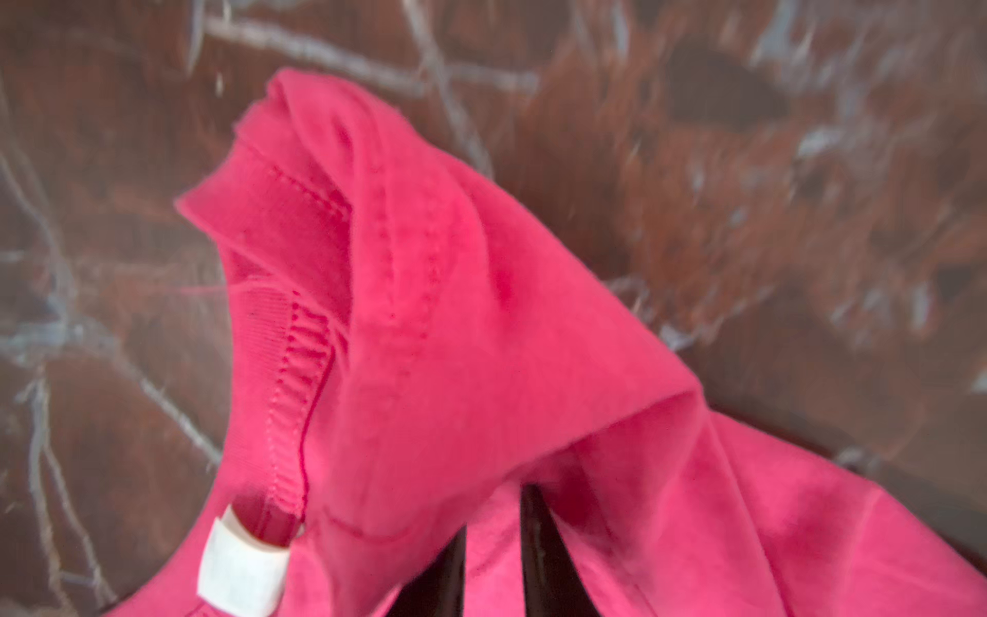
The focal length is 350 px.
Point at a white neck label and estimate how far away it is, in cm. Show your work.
Position in the image: (243, 566)
Edges: (204, 549), (284, 582)
Span in pixels = √((284 − 204)² + (582 − 549)²) = 87 px
True span ≈ 2.5 cm
Distance = focal length × true span / span in pixels = 350 × 2.5 / 87 = 10.1 cm
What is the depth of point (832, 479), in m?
0.09
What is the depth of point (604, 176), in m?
0.08
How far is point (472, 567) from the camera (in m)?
0.10
